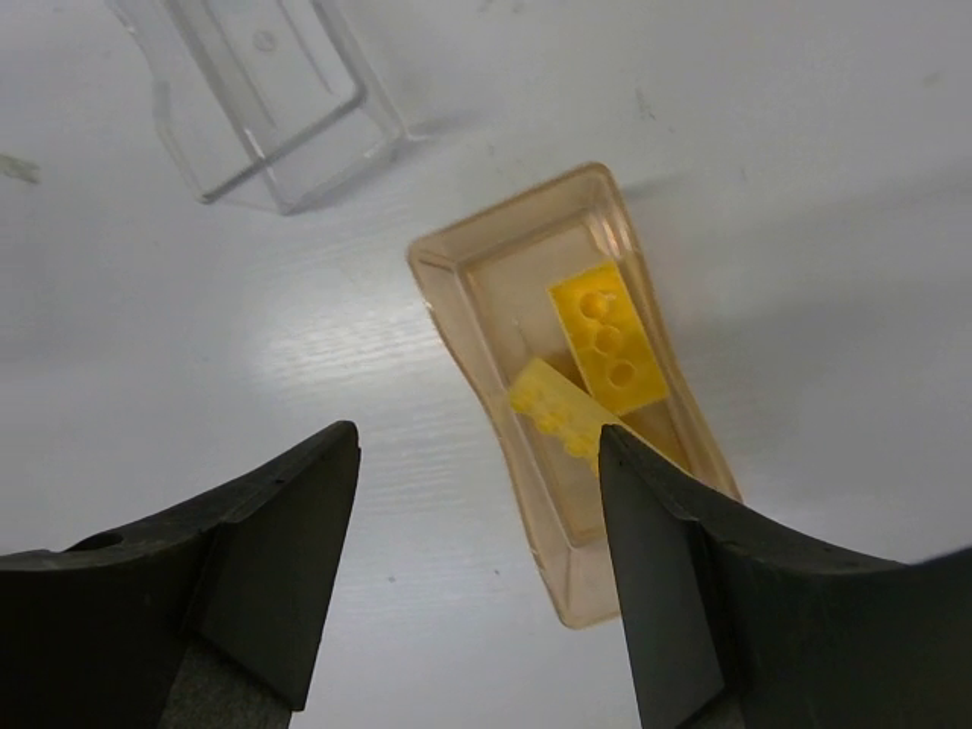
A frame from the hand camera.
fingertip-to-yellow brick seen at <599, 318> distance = 4.7 inches
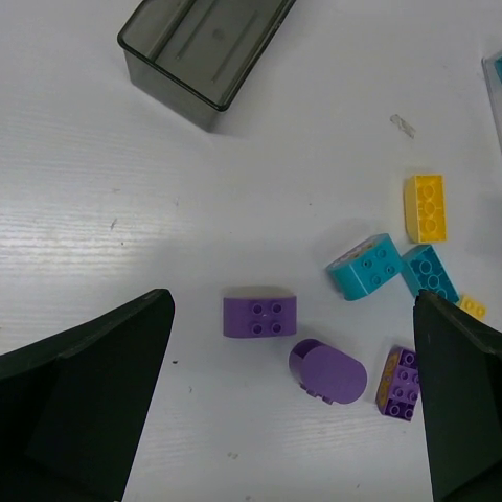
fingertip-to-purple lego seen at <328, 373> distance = 8.1 inches
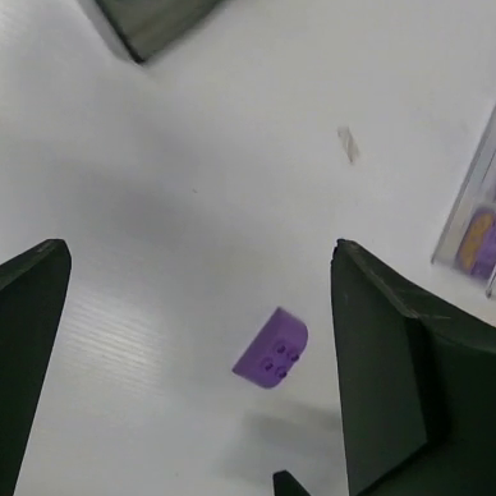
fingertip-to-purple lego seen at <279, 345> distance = 11.1 inches
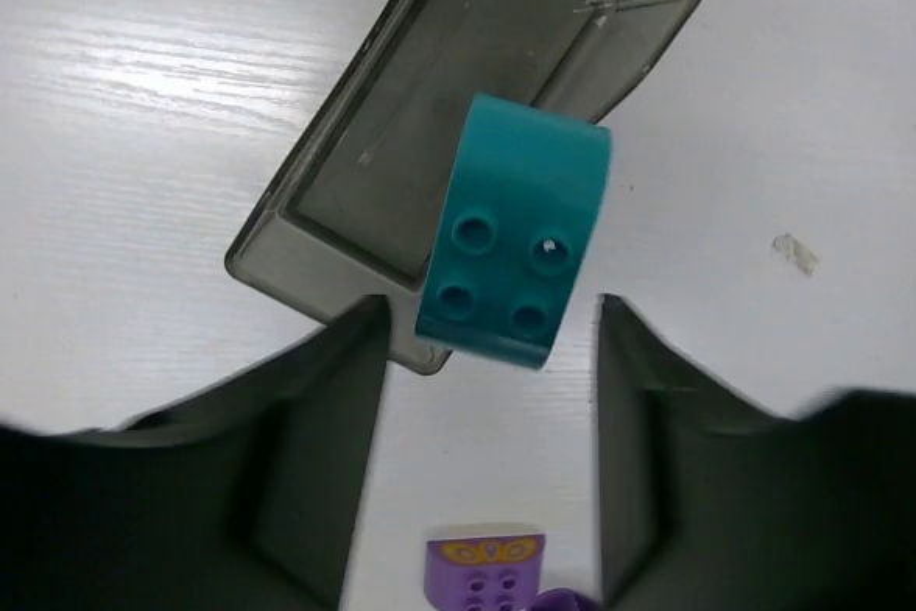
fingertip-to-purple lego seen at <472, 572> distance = 8.3 inches
